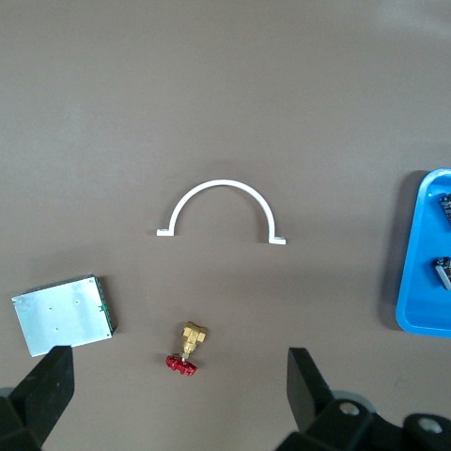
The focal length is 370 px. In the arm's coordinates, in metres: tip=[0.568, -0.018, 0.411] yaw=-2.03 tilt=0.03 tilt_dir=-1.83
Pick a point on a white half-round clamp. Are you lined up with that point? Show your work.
White half-round clamp: at (163, 232)
Where the gripper would land: (188, 247)
Gap right in the picture: about -0.037 m
Gap up in the picture: about 0.027 m
Picture right, in the arm's axes = (cos(yaw), sin(yaw)) = (cos(-2.03), sin(-2.03)) = (-0.443, -0.896)
Picture up, in the arm's axes = (-sin(yaw), cos(yaw)) = (0.896, -0.443)
Move = gap right * picture right + gap up * picture up = -0.037 * (-0.443, -0.896) + 0.027 * (0.896, -0.443) = (0.041, 0.021) m
New position = tip + move = (0.568, -0.018) + (0.041, 0.021) = (0.609, 0.003) m
Distance to move = sqrt(0.041^2 + 0.021^2) = 0.046 m
Lined up (within 0.02 m)? 0.046 >= 0.02, so no
